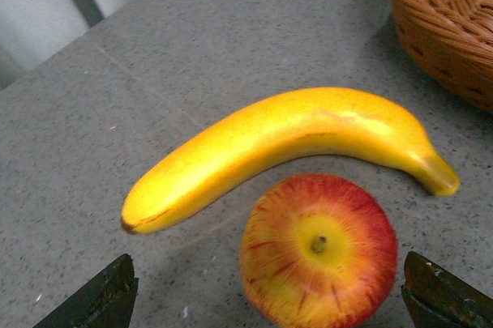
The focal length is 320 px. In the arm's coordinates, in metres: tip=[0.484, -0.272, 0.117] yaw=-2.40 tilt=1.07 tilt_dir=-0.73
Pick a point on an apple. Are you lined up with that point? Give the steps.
Apple: at (318, 253)
Going straight down, the gripper lands at: (266, 278)
Error right in the image ≈ 0.020 m
Error up in the image ≈ 0.009 m
Image right, in the arm's axes = (cos(yaw), sin(yaw)) = (cos(-2.40), sin(-2.40)) = (-0.737, -0.675)
Image up, in the arm's axes = (-sin(yaw), cos(yaw)) = (0.675, -0.737)
Move = error right × image right + error up × image up = 0.020 × (-0.737, -0.675) + 0.009 × (0.675, -0.737) = (-0.009, -0.020) m
Target = tip + move = (0.484, -0.272) + (-0.009, -0.020) = (0.475, -0.292) m
Length of the move = √((-0.009)² + (-0.020)²) = 0.022 m
Lined up (within 0.02 m)? 0.022 ≥ 0.02, so no
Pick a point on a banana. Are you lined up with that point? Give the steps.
Banana: at (282, 148)
Going straight down, the gripper lands at: (266, 278)
Error right in the image ≈ 0.011 m
Error up in the image ≈ 0.085 m
Image right, in the arm's axes = (cos(yaw), sin(yaw)) = (cos(-2.40), sin(-2.40)) = (-0.737, -0.675)
Image up, in the arm's axes = (-sin(yaw), cos(yaw)) = (0.675, -0.737)
Move = error right × image right + error up × image up = 0.011 × (-0.737, -0.675) + 0.085 × (0.675, -0.737) = (0.049, -0.070) m
Target = tip + move = (0.484, -0.272) + (0.049, -0.070) = (0.533, -0.342) m
Length of the move = √(0.049² + (-0.070)²) = 0.085 m
Lined up (within 0.02 m)? 0.085 ≥ 0.02, so no
